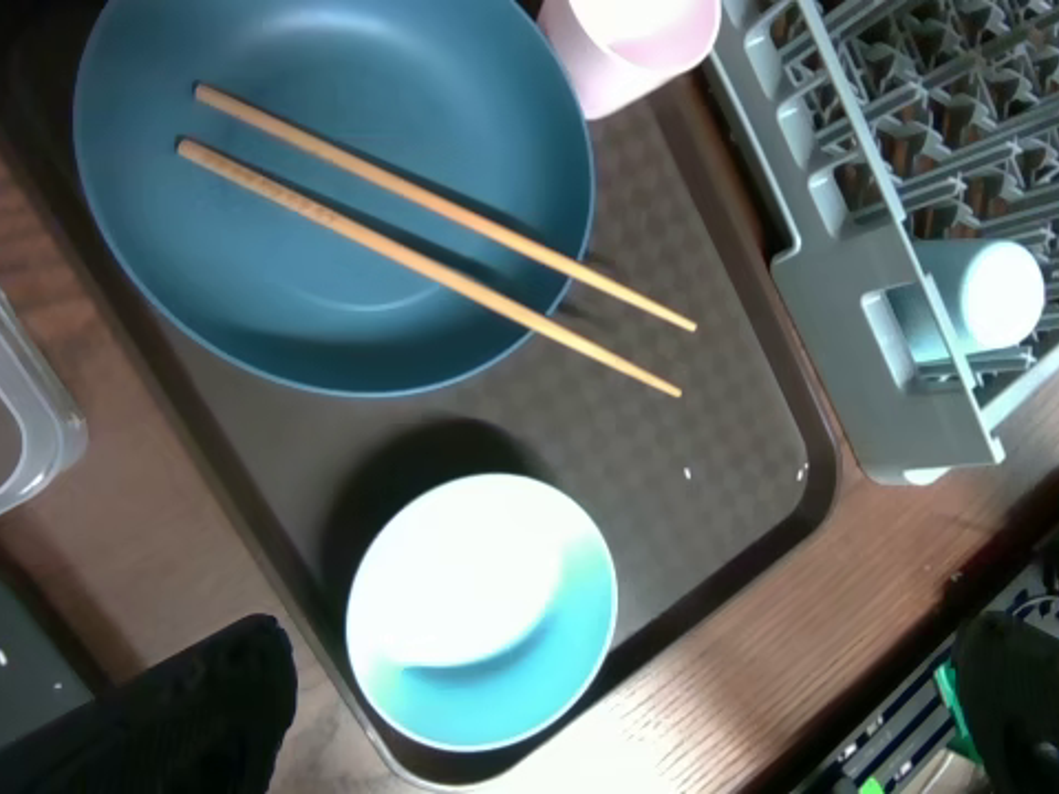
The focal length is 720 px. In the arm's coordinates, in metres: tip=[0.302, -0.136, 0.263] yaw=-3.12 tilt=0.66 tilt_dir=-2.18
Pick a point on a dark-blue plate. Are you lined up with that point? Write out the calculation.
Dark-blue plate: pixel (422, 80)
Going straight down, the gripper lands at: (379, 500)
Gap right in the image: about 0.012 m
Gap up in the image: about 0.204 m
Image right, in the arm's axes = (cos(yaw), sin(yaw)) = (cos(-3.12), sin(-3.12)) = (-1.000, -0.022)
Image up, in the arm's axes = (-sin(yaw), cos(yaw)) = (0.022, -1.000)
Move = gap right * image right + gap up * image up = 0.012 * (-1.000, -0.022) + 0.204 * (0.022, -1.000) = (-0.008, -0.204) m
Goal = tip + move = (0.302, -0.136) + (-0.008, -0.204) = (0.294, -0.340) m
Length of the move = sqrt((-0.008)^2 + (-0.204)^2) = 0.204 m
Lined up (within 0.02 m)? 0.204 >= 0.02, so no
